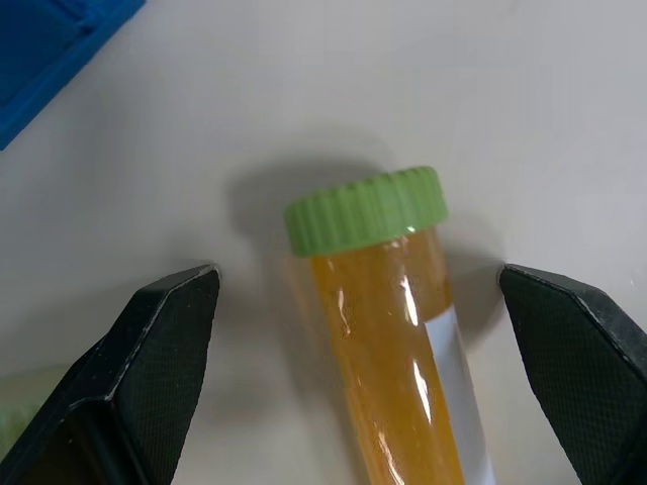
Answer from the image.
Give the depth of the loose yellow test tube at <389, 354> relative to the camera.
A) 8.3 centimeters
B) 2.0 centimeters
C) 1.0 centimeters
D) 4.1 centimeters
A

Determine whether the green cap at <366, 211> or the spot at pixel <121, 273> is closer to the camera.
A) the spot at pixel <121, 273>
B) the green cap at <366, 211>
B

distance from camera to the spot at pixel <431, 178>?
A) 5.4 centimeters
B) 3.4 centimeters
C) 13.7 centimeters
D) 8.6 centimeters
D

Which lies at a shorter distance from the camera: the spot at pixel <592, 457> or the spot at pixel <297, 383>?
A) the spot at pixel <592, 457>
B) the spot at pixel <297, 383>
A

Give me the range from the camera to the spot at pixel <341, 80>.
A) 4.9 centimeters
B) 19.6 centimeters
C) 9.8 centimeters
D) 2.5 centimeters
C

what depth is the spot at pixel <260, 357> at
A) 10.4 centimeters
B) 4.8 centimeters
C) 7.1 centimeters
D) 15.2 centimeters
A

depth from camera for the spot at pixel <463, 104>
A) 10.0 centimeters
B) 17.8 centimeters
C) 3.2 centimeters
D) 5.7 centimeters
A

